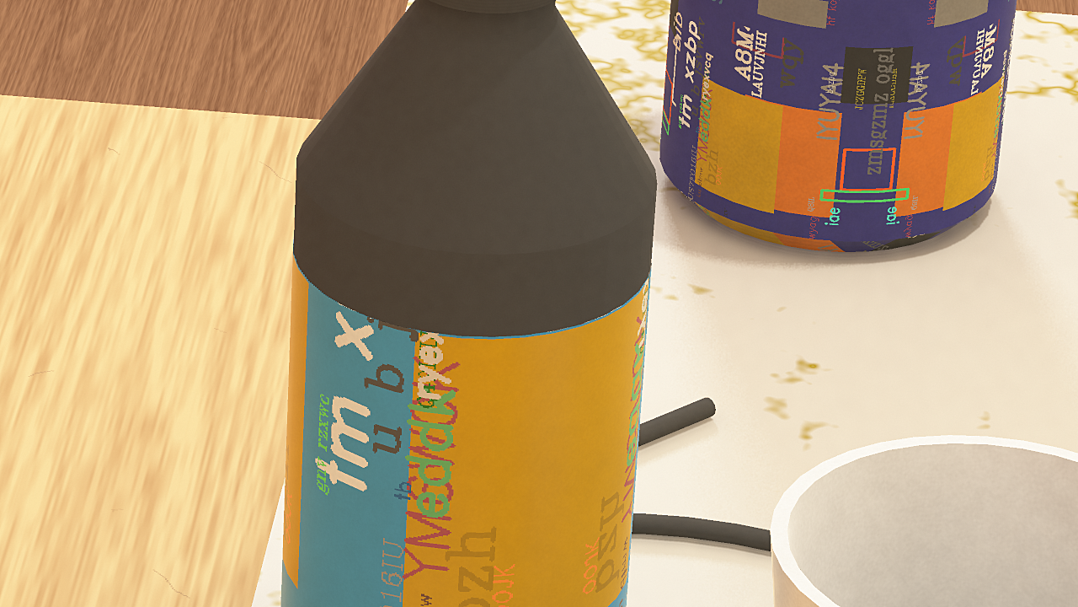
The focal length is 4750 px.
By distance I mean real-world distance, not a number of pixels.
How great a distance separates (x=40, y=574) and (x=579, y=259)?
0.175m

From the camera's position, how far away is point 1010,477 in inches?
34.18

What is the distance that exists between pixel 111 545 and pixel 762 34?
21.3 centimetres

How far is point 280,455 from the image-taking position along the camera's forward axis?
1048mm

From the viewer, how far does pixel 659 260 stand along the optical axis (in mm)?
1137

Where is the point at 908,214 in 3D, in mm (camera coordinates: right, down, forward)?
(89, -21, 1138)

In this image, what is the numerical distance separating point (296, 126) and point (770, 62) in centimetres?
13.7

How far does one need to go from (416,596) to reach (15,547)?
0.132 m

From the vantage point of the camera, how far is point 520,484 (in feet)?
2.947

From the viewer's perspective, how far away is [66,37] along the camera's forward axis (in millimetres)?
3053

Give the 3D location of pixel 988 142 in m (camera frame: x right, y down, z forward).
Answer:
(0.109, -0.039, 1.149)

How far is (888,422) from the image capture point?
1.073 meters

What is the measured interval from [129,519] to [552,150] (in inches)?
7.25

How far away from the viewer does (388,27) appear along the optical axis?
3.093 m

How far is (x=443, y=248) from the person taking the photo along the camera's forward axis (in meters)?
0.873

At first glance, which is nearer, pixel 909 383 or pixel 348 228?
pixel 348 228

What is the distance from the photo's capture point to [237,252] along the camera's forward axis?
3.713ft

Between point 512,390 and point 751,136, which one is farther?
point 751,136

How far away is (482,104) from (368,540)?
9.1cm

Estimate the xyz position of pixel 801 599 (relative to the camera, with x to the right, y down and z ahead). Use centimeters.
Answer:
(4.5, 5.1, 81.8)
